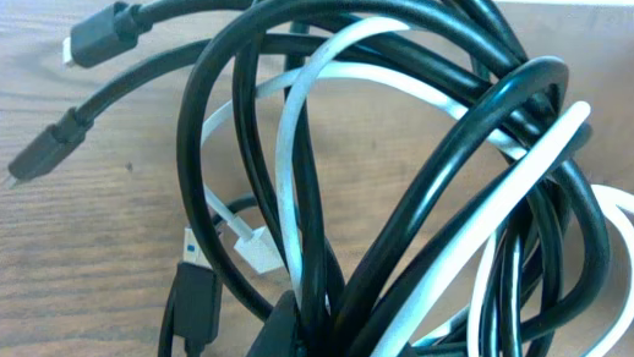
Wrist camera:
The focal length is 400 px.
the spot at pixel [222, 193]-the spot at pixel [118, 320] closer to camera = spot at pixel [118, 320]
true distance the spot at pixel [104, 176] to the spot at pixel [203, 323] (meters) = 0.197
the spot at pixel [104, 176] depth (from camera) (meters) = 0.311
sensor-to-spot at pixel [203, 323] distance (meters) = 0.165
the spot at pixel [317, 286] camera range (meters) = 0.087
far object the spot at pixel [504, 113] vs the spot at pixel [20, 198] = spot at pixel [20, 198]
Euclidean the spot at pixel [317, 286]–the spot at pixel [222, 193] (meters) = 0.253
